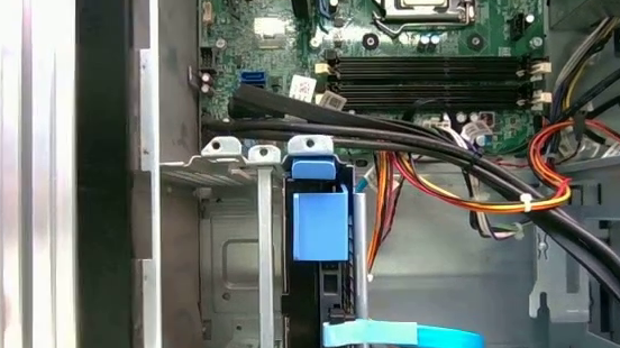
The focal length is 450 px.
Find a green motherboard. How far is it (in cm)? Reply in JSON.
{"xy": [252, 30], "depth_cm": 31.3}
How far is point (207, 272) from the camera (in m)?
0.322
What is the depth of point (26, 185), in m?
0.327
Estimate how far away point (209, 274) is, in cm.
32.3
